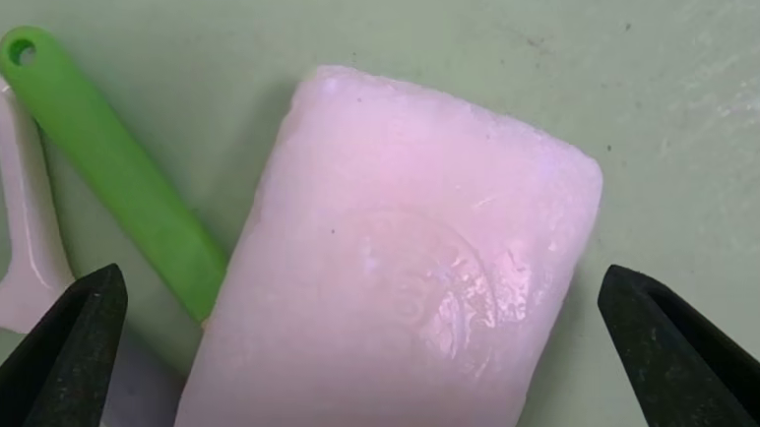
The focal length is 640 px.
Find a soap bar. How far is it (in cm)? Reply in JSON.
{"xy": [381, 316], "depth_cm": 10.6}
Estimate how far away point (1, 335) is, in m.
0.171
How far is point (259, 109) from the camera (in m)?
0.144
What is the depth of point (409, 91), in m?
0.106
